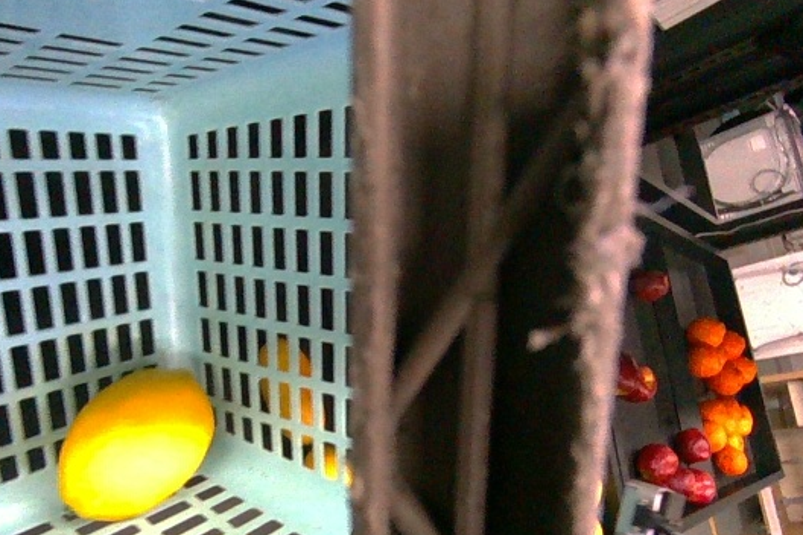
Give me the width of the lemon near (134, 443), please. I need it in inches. 3.3 in.
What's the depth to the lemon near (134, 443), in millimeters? 290 mm.
